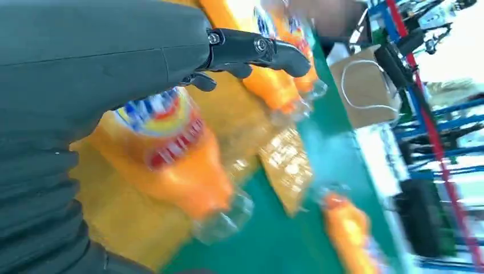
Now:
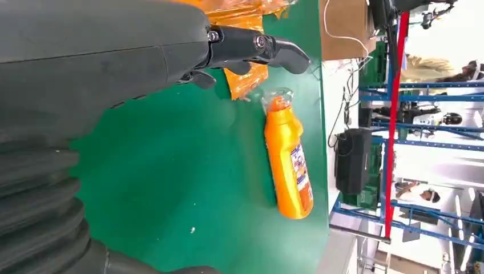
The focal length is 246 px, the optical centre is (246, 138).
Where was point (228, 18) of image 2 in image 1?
[269, 140]
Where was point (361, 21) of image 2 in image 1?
[381, 88]
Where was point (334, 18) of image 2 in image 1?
[354, 91]
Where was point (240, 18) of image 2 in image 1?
[278, 135]
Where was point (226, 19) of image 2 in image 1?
[268, 142]
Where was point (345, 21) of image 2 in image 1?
[365, 91]
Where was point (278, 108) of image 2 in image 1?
[335, 205]
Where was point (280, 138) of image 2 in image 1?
[347, 237]
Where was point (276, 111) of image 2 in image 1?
[334, 209]
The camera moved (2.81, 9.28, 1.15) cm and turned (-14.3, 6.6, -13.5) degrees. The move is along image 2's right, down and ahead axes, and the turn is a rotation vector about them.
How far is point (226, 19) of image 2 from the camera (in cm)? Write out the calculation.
In image 1: (268, 142)
Lens distortion: small
Without the rotation = (268, 142) rotated by (14.3, -6.6, 13.5) degrees = (246, 82)
Parallax in y = 82 − 19 = 63 px
Pixels from centre = 82 − 138 = -56 px
Depth = (focal length × move down − pixels from centre × move ahead) ÷ parallax = (246 × 9.28 − (-56) × 1.15) ÷ 63 = (2282.88 − (-64.4)) ÷ 63 = 2347.28 ÷ 63 = 37.3 cm
